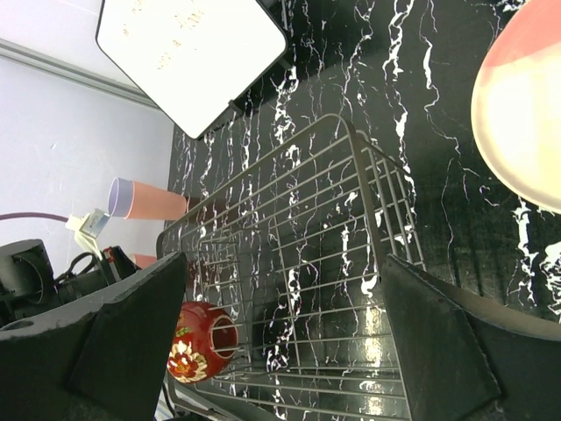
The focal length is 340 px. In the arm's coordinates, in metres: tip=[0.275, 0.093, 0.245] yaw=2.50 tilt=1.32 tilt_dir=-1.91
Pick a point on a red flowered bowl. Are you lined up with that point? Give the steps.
Red flowered bowl: at (195, 360)
Where the gripper would land if lowered vertically: (493, 287)
Error right in the image ≈ -0.341 m
Error up in the image ≈ -0.072 m
Image right, in the arm's axes = (cos(yaw), sin(yaw)) = (cos(2.50), sin(2.50)) = (-0.801, 0.598)
Image up, in the arm's axes = (-sin(yaw), cos(yaw)) = (-0.598, -0.801)
Move = error right * image right + error up * image up = -0.341 * (-0.801, 0.598) + (-0.072) * (-0.598, -0.801) = (0.316, -0.146) m
Goal = tip + move = (0.275, 0.093) + (0.316, -0.146) = (0.591, -0.053) m
Length of the move = sqrt(0.316^2 + (-0.146)^2) = 0.348 m
Lined up (within 0.02 m)? 0.348 >= 0.02, so no
